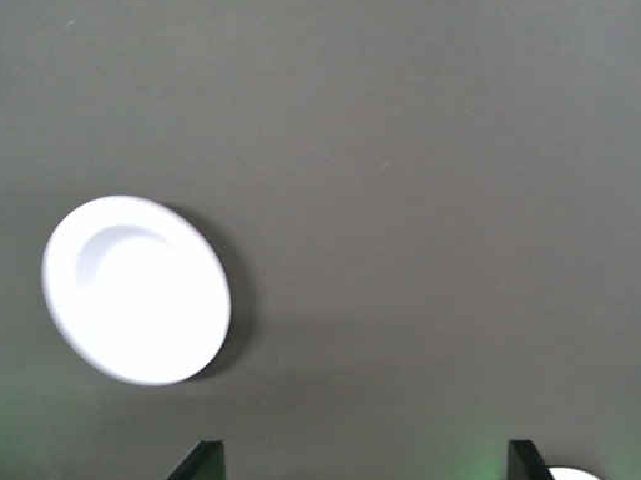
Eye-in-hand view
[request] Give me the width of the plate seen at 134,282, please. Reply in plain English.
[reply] Best guess: 22.1 centimeters.
